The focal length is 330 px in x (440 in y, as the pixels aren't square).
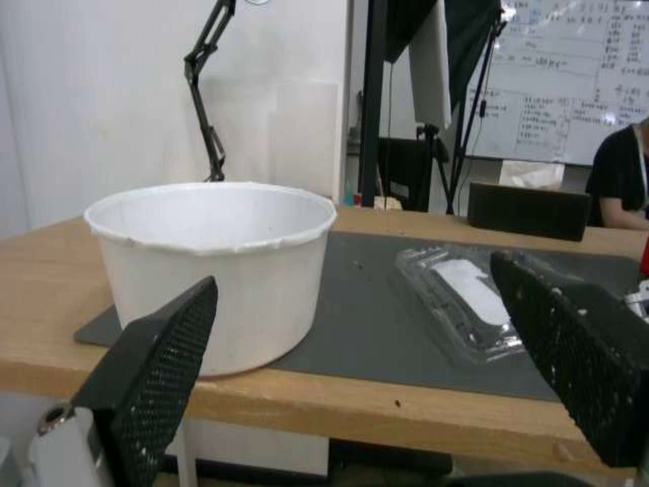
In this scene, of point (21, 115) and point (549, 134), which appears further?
point (549, 134)

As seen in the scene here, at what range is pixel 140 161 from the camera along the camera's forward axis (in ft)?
2.985

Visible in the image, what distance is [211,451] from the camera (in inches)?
43.99

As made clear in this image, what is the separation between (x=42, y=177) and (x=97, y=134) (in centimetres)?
21.1

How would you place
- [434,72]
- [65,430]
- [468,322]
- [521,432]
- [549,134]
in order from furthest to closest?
[549,134] → [434,72] → [468,322] → [521,432] → [65,430]

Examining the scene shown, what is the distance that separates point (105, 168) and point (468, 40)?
134.2cm

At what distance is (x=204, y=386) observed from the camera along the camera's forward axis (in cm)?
25.8

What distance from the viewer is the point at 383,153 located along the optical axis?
2726 mm

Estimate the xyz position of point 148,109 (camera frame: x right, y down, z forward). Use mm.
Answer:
(-475, -277, 878)

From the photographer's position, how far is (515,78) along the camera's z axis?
234.1 cm

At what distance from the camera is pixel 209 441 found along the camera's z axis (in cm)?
111.1

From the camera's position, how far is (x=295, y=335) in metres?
0.300

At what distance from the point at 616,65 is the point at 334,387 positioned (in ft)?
9.964

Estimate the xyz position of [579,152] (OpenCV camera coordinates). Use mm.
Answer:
(1893, -520, 2406)

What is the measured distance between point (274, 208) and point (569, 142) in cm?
277.4

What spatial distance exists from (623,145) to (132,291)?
224.6 cm

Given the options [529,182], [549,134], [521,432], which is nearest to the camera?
[521,432]

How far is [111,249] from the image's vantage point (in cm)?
24.0

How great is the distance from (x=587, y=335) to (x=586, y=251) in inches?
28.47

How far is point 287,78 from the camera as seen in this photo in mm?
835

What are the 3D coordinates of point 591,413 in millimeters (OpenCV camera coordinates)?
(61, 29, 74)

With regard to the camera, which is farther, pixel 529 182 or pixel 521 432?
pixel 529 182

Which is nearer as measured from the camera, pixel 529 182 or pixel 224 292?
pixel 224 292
